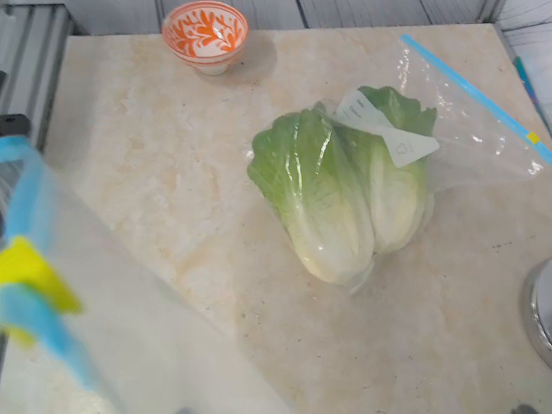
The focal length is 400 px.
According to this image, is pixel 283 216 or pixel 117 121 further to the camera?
pixel 117 121

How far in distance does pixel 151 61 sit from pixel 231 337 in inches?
15.25

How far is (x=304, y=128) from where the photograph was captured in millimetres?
398

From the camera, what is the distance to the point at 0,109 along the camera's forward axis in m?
0.563

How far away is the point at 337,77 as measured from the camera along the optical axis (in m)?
0.580

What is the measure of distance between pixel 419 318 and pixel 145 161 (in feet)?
1.220

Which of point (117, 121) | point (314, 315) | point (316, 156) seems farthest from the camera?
point (117, 121)

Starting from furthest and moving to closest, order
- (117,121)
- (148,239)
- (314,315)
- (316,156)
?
1. (117,121)
2. (148,239)
3. (314,315)
4. (316,156)

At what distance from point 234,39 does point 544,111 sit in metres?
0.474

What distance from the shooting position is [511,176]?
1.599ft

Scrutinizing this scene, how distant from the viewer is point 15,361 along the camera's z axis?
0.439m

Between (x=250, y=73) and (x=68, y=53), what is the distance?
0.813 ft

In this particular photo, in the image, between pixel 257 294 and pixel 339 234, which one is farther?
pixel 257 294

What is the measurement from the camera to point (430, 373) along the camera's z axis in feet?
1.293

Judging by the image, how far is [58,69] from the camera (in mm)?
606

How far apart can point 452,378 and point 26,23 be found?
0.709m

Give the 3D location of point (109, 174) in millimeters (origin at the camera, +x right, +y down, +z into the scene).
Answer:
(-190, -37, 525)

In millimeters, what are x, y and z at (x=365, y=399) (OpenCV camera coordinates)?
(91, 178, 391)

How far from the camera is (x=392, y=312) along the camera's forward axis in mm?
424

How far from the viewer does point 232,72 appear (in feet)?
1.941

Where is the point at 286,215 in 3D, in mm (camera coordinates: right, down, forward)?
(15, 8, 410)

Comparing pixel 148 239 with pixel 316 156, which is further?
pixel 148 239

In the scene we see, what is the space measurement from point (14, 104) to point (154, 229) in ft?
0.808
